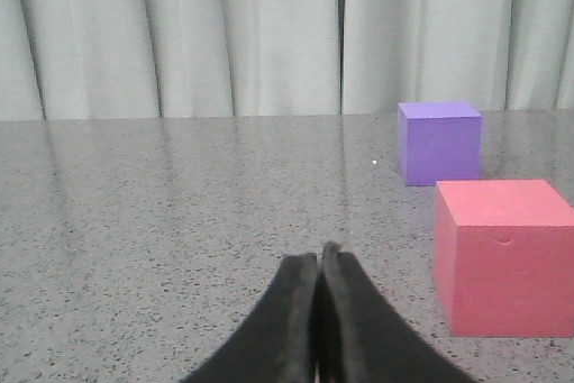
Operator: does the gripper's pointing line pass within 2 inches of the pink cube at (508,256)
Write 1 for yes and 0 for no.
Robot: 0
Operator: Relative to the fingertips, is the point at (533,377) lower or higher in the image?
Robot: Lower.
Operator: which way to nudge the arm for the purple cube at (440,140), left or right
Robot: Right.
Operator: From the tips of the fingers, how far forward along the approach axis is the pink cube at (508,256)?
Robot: Around 5.1 inches.
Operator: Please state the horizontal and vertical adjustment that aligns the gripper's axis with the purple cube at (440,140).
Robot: Right by 4.2 inches and down by 2.7 inches.
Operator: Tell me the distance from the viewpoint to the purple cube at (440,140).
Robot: Around 17.8 inches.
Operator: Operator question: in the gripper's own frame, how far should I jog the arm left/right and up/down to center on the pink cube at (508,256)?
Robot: Right by 3.6 inches and down by 2.3 inches.
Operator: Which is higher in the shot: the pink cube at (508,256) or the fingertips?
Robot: The pink cube at (508,256).
